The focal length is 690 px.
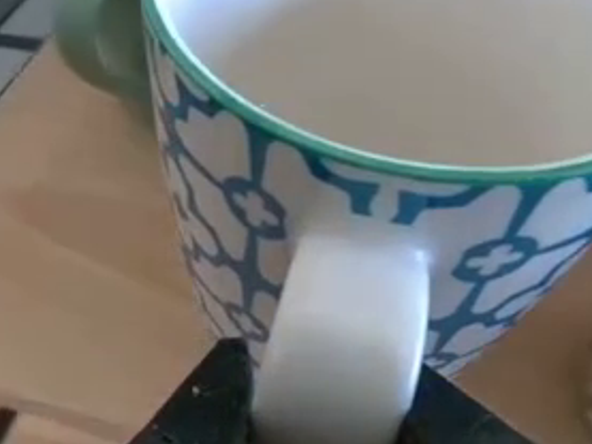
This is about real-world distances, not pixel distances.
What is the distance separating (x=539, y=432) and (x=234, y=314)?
4.33 inches

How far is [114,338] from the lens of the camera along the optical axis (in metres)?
0.20

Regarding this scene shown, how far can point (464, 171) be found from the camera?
0.08 m

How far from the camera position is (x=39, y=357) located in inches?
7.66

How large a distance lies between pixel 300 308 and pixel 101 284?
149 mm

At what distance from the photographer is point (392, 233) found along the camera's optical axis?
0.09 meters

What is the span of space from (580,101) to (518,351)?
0.11 meters

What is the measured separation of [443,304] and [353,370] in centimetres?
2.9

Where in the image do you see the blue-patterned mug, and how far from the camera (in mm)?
(430,146), 131 mm

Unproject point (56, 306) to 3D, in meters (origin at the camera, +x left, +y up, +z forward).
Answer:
(0.074, -0.026, 0.207)

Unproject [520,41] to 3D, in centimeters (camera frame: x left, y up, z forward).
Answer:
(-3.7, 3.0, 12.2)

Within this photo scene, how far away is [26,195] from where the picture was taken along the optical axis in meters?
0.24

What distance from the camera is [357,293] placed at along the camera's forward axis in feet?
0.26

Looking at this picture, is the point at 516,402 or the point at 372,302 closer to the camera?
the point at 372,302

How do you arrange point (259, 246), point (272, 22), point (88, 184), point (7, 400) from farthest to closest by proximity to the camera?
point (88, 184) > point (7, 400) > point (272, 22) > point (259, 246)

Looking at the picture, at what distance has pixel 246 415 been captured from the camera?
76 mm

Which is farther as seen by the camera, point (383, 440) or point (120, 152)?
point (120, 152)

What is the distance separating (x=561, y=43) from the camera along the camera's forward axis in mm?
119
